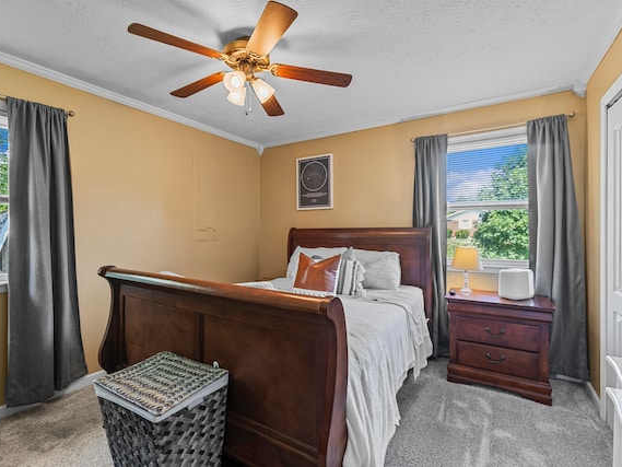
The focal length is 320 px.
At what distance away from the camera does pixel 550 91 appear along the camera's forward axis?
9.30 ft

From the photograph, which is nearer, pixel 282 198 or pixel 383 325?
pixel 383 325

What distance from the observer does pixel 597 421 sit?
7.11 ft

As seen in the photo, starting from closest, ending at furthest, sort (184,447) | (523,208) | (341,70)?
(184,447) < (341,70) < (523,208)

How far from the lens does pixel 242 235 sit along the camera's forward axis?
13.8 ft

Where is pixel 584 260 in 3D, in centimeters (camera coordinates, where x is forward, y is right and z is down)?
(266, 218, 22)

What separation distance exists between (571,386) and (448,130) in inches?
96.4

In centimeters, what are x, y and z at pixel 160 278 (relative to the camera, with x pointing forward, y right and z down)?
(185, -89, 26)

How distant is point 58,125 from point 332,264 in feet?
7.95

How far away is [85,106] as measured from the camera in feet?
8.54

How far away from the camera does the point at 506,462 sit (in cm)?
179

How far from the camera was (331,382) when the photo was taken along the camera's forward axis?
4.19 feet

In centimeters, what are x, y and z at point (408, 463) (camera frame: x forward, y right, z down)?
(177, 53, 125)

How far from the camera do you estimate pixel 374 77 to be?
8.48 feet

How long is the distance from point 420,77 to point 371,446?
255 centimetres

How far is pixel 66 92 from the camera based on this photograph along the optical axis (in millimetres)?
2486

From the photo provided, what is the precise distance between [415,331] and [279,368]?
1.42m

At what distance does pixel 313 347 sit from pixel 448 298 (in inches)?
72.6

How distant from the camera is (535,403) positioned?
2.42m

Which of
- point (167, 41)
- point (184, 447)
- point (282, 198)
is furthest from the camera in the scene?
point (282, 198)

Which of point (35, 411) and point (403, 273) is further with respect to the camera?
point (403, 273)

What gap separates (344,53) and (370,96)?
2.61 ft

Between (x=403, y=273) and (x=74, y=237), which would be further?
(x=403, y=273)
